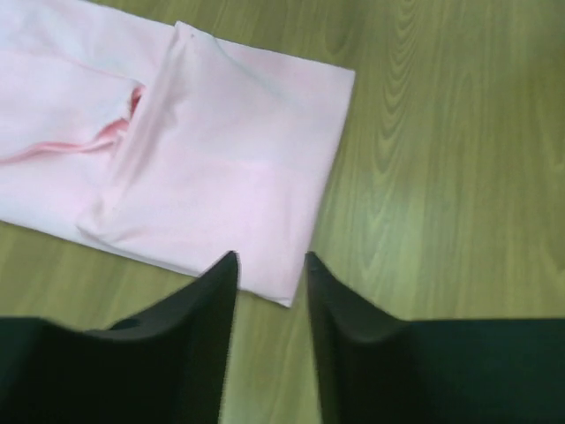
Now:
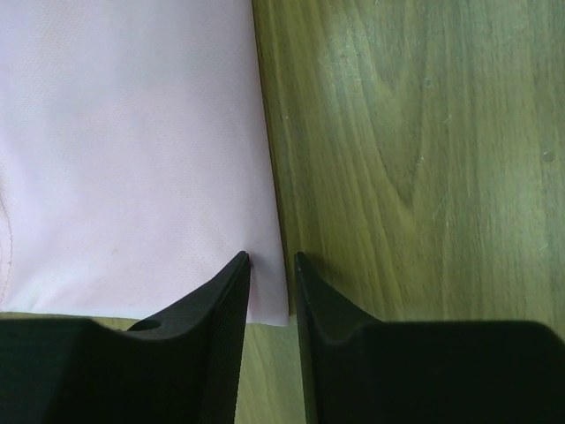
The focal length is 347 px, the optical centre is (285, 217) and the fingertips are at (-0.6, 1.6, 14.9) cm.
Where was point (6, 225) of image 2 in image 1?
[126, 185]
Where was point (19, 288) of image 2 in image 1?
[115, 226]
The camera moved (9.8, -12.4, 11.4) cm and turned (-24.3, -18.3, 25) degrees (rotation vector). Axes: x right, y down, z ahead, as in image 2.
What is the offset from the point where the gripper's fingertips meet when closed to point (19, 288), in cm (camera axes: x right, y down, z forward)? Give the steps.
Same point in image 1: (115, 226)
Lens distortion: small
With the camera's turn undone = (115, 226) rotated by (24.3, 18.3, -25) degrees = (219, 128)
Parallax in x = 219 - 19 = 200 px
Pixels from centre = 219 - 285 = -66 px
Depth = (focal length * move right - pixels from centre * move ahead) / parallax = (347 * 9.8 - (-66) * 11.4) / 200 = (3400.6 - (-752.4)) / 200 = 4153 / 200 = 20.8 cm
Right of the camera ≈ -16.1 cm
Down from the camera ≈ 4.3 cm
From the fingertips = (right, down, depth) - fingertips = (-16.1, 4.3, 20.8) - (-0.6, 1.6, 14.9) = (-15.5, 2.7, 5.9) cm
Between the fingers? no
